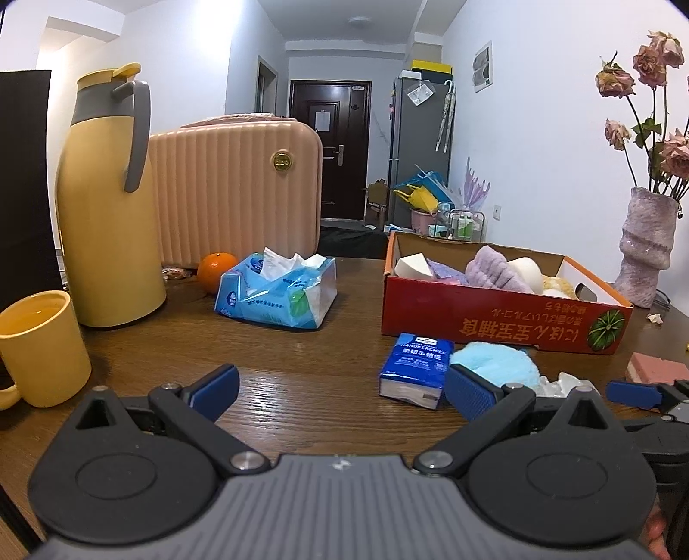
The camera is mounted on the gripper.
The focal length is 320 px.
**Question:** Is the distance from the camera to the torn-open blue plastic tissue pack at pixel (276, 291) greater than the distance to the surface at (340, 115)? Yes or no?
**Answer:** no

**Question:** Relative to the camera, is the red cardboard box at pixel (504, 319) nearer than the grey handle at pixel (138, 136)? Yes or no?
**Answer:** no

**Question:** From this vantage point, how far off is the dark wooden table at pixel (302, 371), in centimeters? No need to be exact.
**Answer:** 29 centimeters

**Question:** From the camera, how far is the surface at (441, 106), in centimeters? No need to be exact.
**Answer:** 258 centimeters

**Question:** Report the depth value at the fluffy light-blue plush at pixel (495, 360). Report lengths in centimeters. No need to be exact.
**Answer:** 25 centimeters

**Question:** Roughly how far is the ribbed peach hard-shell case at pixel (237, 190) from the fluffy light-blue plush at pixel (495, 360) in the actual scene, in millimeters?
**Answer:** 397 millimeters

